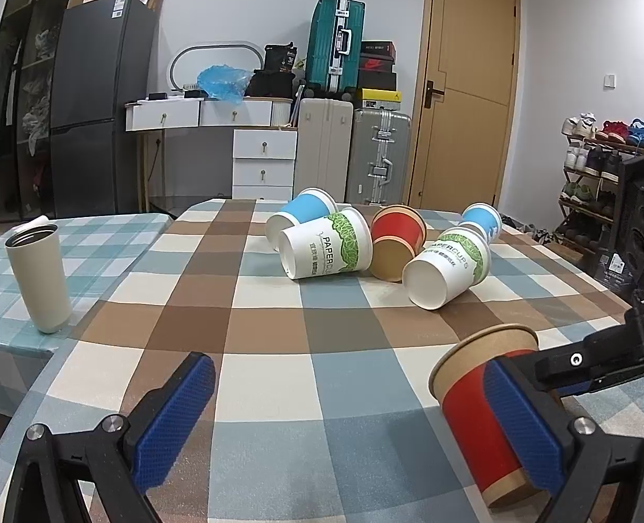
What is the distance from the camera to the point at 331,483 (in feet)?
0.50

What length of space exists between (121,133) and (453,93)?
9.797ft

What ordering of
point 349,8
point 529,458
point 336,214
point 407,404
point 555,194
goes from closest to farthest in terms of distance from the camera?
point 529,458 → point 407,404 → point 336,214 → point 349,8 → point 555,194

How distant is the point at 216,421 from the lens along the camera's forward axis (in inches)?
7.51

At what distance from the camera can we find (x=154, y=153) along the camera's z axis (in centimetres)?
234.4

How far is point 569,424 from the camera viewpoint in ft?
0.19

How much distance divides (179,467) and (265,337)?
0.480 feet

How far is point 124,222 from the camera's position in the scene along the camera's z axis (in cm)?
80.5

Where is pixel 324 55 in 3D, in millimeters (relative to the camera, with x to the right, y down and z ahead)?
(-14, -1360, 1813)

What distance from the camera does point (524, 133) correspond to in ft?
9.31

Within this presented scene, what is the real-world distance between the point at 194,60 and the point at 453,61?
7.931 feet

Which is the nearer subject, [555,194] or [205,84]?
[205,84]

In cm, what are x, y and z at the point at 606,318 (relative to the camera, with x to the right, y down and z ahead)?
(40.5, 8.0, 32.2)

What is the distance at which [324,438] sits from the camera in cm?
18.6

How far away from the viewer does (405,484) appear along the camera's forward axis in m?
0.15

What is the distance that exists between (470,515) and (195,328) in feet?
0.88

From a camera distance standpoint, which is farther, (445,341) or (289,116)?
(289,116)
